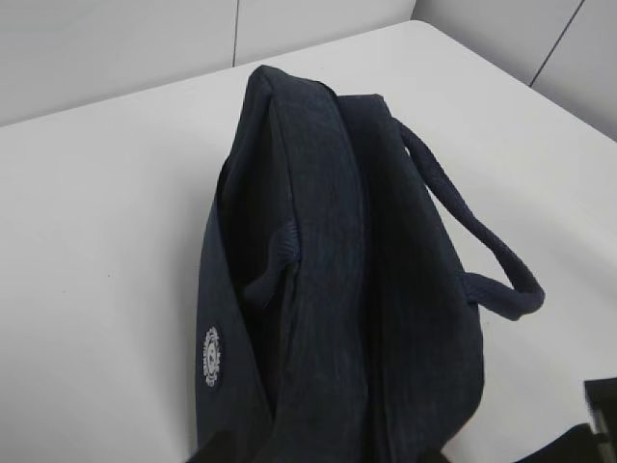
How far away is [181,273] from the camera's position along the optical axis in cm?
34.2

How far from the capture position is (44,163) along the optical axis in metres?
0.367

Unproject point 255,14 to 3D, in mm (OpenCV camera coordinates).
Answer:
(-60, -219, 512)

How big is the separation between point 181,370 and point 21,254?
0.447 feet

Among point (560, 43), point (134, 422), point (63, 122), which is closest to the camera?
point (134, 422)

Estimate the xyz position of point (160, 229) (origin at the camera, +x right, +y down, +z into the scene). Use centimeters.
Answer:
(-11.4, 0.8, 35.8)

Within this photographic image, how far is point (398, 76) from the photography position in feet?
1.752

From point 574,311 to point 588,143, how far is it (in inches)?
8.90

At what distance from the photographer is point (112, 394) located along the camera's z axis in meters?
0.287

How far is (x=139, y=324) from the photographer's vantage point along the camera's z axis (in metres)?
0.315

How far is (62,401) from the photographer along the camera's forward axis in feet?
0.915

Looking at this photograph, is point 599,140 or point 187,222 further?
point 599,140

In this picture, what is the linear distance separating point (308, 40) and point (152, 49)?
0.684 feet

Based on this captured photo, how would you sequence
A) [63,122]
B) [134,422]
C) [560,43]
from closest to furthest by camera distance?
[134,422]
[63,122]
[560,43]

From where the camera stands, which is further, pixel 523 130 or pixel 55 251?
pixel 523 130

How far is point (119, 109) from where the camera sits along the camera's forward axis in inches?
16.22

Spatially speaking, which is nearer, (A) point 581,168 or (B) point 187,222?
(B) point 187,222

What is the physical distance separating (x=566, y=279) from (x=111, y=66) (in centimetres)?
44.8

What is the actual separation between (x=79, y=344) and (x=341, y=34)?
0.494 meters

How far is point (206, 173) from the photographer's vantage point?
15.52 inches

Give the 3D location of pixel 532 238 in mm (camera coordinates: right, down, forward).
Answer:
(201, 18, 433)

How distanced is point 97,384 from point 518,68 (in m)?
0.633

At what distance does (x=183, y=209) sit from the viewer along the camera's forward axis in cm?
37.1
